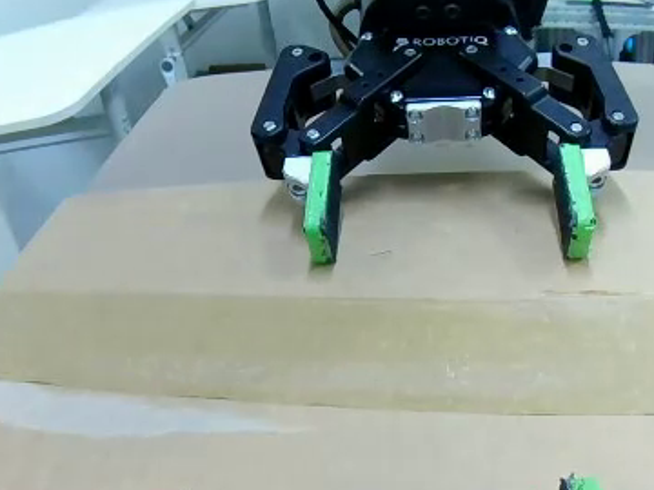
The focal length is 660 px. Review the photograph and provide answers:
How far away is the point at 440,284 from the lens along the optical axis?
22.8 centimetres

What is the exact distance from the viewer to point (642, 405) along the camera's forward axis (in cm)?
15.8

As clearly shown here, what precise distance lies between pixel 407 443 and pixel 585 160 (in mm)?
130

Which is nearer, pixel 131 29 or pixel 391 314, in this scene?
pixel 391 314

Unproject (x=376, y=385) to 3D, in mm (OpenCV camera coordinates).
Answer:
(15, 41, 187)

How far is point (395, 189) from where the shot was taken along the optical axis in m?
0.28

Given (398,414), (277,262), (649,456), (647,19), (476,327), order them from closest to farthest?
1. (649,456)
2. (398,414)
3. (476,327)
4. (277,262)
5. (647,19)

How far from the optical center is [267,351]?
0.20 m

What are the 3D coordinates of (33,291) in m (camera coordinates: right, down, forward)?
(-0.118, 0.017, 0.248)

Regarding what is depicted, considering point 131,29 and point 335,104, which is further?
point 131,29

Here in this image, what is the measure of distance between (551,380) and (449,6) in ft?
0.52

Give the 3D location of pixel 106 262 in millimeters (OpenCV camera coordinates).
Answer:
(-90, 6, 259)

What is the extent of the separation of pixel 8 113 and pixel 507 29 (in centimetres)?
75.0

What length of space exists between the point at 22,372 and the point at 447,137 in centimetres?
18.5

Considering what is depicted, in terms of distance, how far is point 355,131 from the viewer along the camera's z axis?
0.26 meters

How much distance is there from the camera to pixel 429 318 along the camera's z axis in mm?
213

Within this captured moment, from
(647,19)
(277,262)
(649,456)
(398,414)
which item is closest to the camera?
(649,456)

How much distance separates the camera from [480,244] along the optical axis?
243 mm

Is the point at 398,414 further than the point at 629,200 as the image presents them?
No

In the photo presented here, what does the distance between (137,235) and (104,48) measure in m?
0.85

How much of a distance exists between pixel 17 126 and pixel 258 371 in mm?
735

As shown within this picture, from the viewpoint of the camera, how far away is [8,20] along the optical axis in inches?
66.10

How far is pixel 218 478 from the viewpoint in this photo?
0.509 feet
